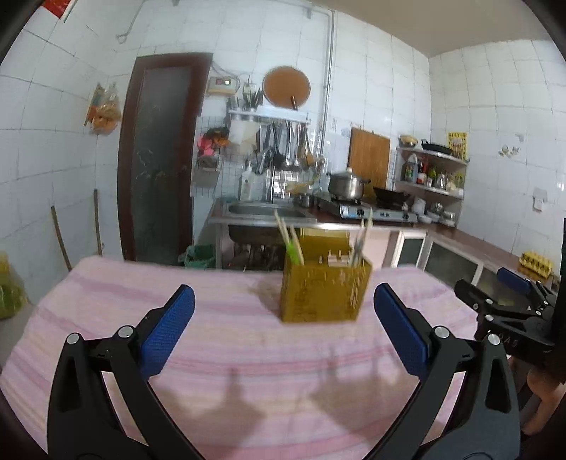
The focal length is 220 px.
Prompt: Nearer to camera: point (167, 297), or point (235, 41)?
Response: For point (167, 297) versus point (235, 41), closer to the camera is point (167, 297).

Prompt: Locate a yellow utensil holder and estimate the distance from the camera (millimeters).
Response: (324, 288), 367 mm

